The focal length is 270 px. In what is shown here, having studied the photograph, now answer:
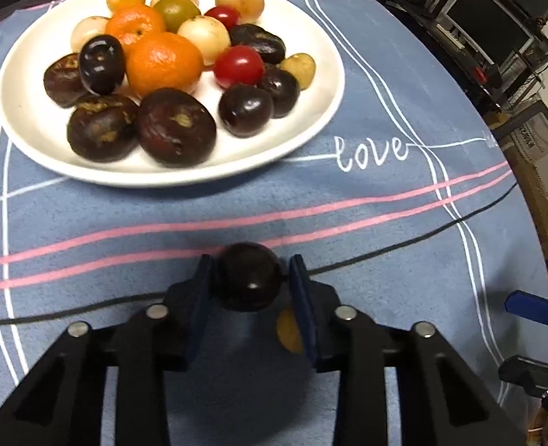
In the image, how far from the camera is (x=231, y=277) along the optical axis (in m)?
0.114

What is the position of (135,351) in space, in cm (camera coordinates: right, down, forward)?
(-3.6, 3.6, 6.0)

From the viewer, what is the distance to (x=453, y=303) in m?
0.163

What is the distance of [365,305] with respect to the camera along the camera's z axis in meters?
0.145

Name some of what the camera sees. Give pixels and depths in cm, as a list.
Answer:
- shiny red tomato (239, 66): 14.3 cm
- white oval plate (320, 107): 15.2 cm
- dark plum (249, 277): 11.3 cm

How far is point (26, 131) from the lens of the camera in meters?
0.089

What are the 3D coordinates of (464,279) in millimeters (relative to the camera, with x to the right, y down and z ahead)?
(154, 50, 173)

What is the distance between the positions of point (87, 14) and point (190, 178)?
21.2cm

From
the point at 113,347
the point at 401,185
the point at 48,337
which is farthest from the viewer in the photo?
the point at 401,185

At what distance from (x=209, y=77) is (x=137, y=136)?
0.082 meters

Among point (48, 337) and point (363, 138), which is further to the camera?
point (363, 138)

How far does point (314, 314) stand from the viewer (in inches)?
3.36

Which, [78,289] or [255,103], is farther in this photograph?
[255,103]

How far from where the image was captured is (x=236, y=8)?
0.555 ft

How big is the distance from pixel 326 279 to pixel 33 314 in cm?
15.7

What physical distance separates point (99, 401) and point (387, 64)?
0.336m

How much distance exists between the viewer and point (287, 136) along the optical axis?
13.7 cm

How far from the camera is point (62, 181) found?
0.114 metres
